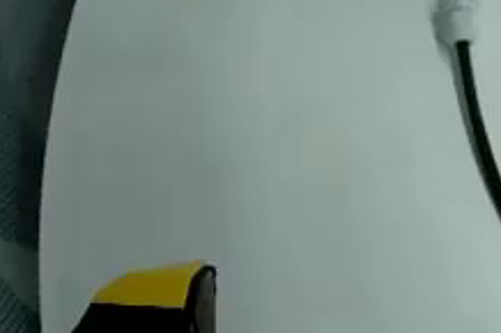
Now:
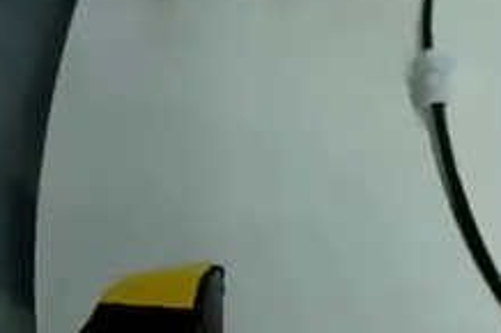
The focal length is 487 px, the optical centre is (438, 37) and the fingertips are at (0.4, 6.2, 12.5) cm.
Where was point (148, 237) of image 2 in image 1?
[162, 179]
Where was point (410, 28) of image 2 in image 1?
out of view
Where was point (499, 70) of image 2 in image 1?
out of view
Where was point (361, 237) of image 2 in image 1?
[381, 176]
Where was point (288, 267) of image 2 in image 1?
[305, 208]
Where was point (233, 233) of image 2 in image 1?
[249, 173]
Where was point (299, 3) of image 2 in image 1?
out of view
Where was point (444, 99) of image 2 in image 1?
[469, 38]
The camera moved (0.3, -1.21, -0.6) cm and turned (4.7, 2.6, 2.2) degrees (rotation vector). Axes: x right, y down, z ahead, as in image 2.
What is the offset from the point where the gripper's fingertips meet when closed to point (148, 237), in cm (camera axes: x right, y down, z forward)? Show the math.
Same point in image 1: (162, 179)
Lens distortion: too large to triangulate
Depth by eye ≈ 19.3 cm
Right of the camera ≈ -14.2 cm
Down from the camera ≈ 9.8 cm
Offset = (right, down, depth) - fingertips = (-14.2, 9.8, 19.3) - (0.4, 6.2, 12.5) = (-14.6, 3.6, 6.8) cm
Between the fingers? no
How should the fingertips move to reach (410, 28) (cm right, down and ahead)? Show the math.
Same point in image 1: out of view, so can't triangulate
Depth by eye ≈ 31.0 cm
Right of the camera = (x - centre x) × depth / focal length = (410 - 438) × 31.0 / 487 = -1.8 cm
Down from the camera = (y - centre y) × depth / focal length = (28 - 37) × 31.0 / 487 = -0.6 cm
Offset = (right, down, depth) - fingertips = (-1.8, -0.6, 31.0) - (0.4, 6.2, 12.5) = (-2.2, -6.8, 18.5) cm
Between the fingers? no
